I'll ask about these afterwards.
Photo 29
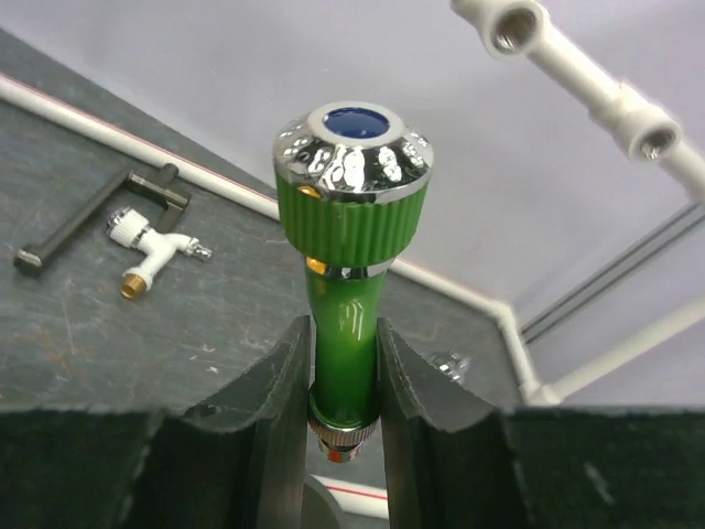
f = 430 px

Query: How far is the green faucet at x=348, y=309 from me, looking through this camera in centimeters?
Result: 11.4 centimeters
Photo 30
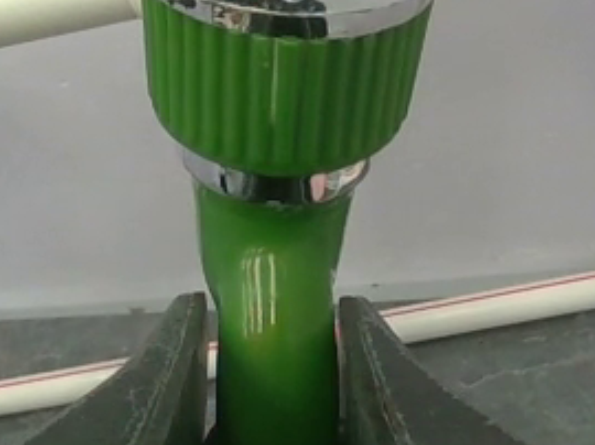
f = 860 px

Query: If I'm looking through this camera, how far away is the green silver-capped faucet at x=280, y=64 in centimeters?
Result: 9.5 centimeters
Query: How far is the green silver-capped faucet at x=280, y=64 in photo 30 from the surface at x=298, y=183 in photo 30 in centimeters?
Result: 1.8 centimeters
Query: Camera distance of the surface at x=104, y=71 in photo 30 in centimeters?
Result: 58.5 centimeters
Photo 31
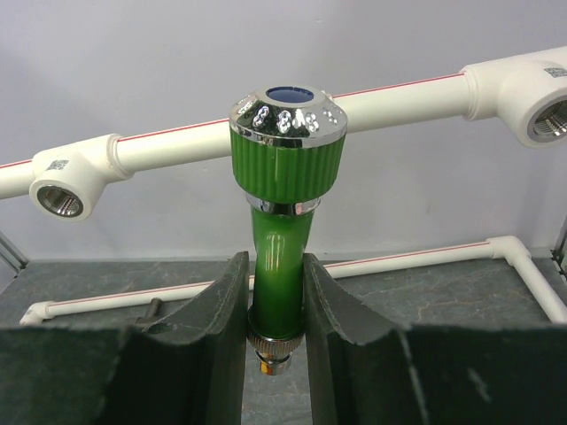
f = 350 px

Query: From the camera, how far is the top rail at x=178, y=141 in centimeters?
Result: 22.7 centimeters
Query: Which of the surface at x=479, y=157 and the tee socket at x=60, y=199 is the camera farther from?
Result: The surface at x=479, y=157
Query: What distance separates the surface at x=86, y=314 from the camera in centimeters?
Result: 66.9 centimeters
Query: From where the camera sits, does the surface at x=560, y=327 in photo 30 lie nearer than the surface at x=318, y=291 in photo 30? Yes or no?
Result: No
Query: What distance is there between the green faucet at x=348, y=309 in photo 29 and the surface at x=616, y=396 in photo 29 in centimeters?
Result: 68.8 centimeters
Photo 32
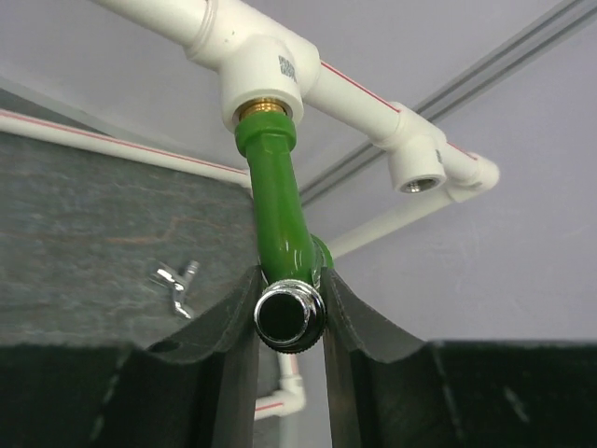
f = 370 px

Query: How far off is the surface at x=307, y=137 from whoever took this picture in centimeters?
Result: 61.4 centimeters
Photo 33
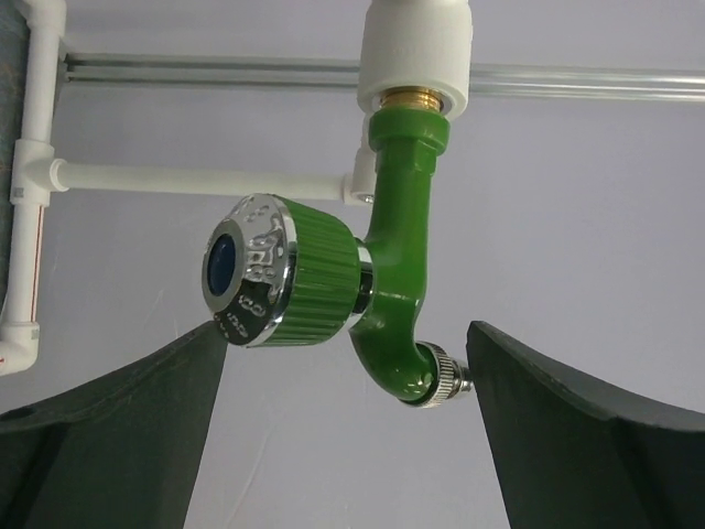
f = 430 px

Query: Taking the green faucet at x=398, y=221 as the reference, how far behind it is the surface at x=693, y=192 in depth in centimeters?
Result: 38.7 centimeters
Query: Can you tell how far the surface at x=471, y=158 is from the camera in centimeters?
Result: 54.2 centimeters
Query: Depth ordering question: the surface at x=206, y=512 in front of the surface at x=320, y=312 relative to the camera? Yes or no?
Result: No
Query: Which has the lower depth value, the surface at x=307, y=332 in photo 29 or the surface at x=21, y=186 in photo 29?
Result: The surface at x=307, y=332 in photo 29
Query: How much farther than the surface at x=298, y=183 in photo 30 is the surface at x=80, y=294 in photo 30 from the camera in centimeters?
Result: 62.1 centimeters
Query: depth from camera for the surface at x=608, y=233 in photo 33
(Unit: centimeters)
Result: 51.5 centimeters
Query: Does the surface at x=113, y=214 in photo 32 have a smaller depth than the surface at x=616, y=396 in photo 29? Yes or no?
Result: Yes
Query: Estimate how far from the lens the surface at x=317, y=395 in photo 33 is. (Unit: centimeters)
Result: 47.3 centimeters
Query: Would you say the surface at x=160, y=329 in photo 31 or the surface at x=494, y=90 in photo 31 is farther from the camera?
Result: The surface at x=494, y=90 in photo 31
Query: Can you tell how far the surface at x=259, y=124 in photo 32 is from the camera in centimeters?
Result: 15.6 centimeters
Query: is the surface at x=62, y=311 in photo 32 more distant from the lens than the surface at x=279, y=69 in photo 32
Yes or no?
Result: Yes
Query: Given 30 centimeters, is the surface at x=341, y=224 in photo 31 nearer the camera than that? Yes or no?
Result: No
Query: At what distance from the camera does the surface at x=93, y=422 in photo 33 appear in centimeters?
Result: 7.1 centimeters
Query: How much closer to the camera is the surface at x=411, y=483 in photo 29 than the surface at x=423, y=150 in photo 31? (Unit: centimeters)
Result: 44.2 centimeters
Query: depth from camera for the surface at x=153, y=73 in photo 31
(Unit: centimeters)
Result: 51.1 centimeters
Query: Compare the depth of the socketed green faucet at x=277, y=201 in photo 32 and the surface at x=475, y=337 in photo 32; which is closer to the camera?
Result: The socketed green faucet at x=277, y=201 in photo 32
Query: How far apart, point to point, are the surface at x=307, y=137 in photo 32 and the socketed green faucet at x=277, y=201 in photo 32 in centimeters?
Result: 48.8 centimeters
